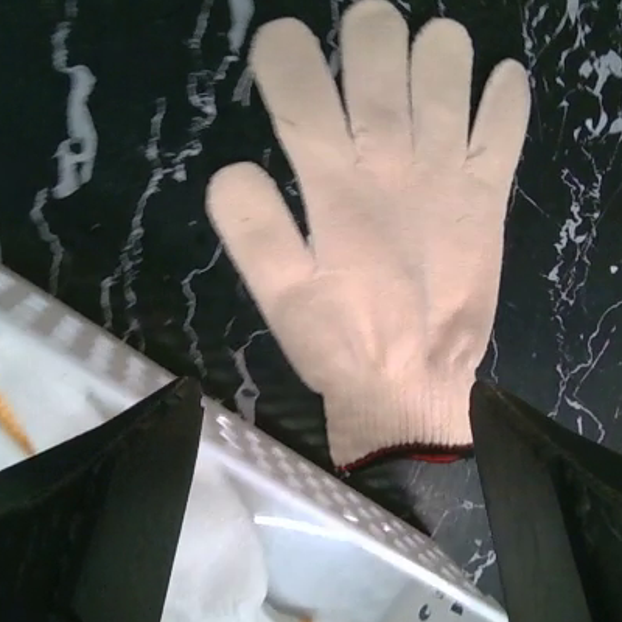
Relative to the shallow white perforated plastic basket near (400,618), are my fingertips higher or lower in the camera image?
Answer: Higher.
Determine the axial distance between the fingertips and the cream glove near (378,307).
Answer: Around 4 inches.
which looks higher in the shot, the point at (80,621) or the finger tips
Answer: The finger tips.
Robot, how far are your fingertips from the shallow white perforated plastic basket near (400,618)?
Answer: Around 9 inches.
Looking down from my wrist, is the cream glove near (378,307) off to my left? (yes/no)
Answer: No.
